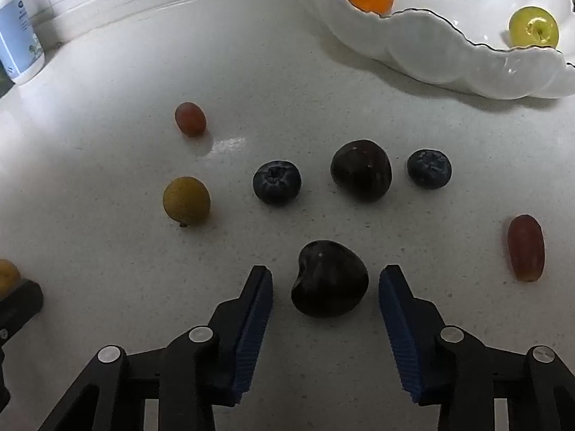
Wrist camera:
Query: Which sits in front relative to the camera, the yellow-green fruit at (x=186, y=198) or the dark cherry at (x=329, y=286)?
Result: the dark cherry
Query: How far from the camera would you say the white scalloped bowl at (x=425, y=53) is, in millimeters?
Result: 152 millimeters
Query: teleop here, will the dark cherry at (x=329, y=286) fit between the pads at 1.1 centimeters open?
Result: no
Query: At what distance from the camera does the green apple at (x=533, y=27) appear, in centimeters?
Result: 20.3 centimeters
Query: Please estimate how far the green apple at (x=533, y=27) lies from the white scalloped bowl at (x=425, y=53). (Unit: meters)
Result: 0.147 meters
